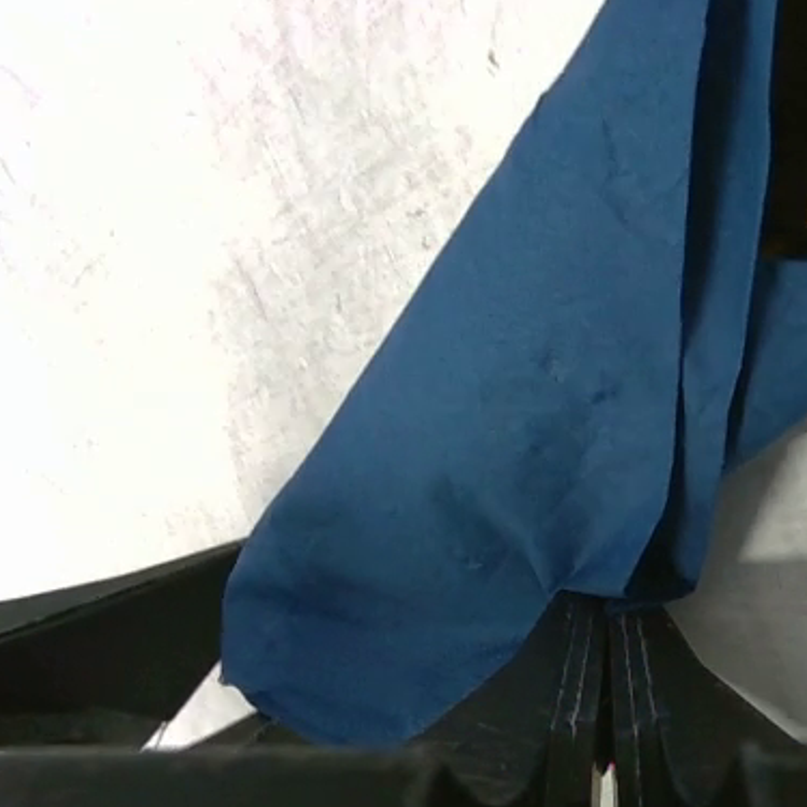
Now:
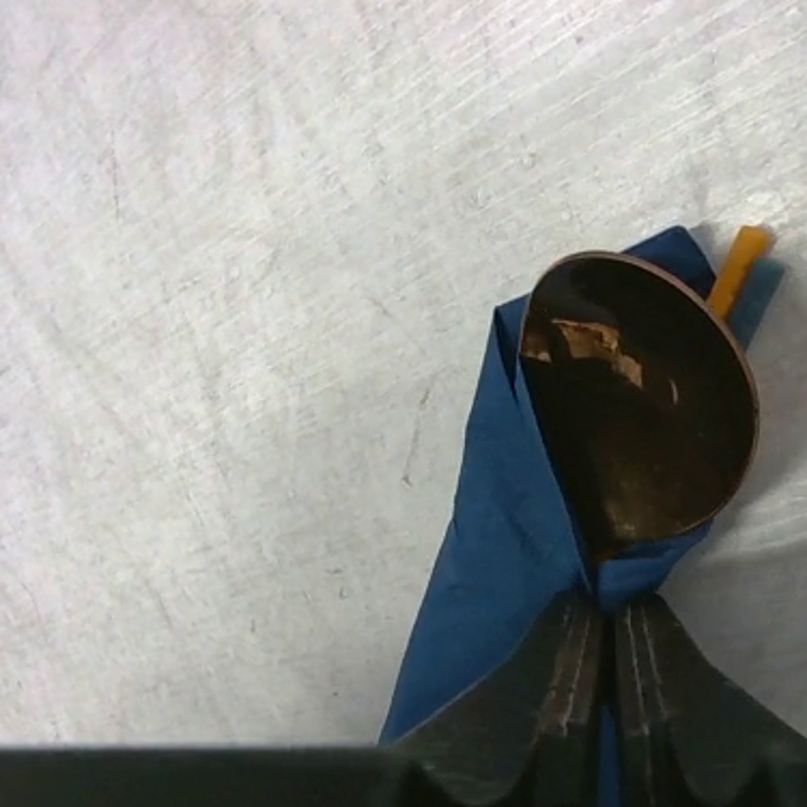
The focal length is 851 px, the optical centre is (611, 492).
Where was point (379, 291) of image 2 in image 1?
out of view
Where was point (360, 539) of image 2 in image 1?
[442, 161]
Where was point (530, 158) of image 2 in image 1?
out of view
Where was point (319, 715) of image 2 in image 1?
hidden
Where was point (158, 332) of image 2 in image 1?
out of view
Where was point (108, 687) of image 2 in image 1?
[218, 394]
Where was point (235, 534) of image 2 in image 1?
[313, 184]
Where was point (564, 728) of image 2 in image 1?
on the gripper
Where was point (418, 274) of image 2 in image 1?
out of view
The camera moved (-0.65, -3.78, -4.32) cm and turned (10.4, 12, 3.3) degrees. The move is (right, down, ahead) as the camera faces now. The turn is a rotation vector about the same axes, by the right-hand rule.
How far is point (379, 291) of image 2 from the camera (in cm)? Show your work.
Match in image 1: out of view, so can't triangulate
Estimated depth ≈ 16.4 cm
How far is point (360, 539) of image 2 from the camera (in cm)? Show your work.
Match in image 1: (442, 161)
Lens distortion: small
Without the rotation = (442, 161) rotated by (-10.4, -12, -3.3) degrees = (245, 329)
Parallax in y = 329 - 539 = -210 px
Pixels from centre = 329 - 492 = -163 px
Depth = (focal length * move down - pixels from centre * move ahead) / parallax = (851 * (-3.78) - (-163) * (-4.32)) / (-210) = (-3216.78 - 704.16) / (-210) = -3920.94 / (-210) = 18.7 cm
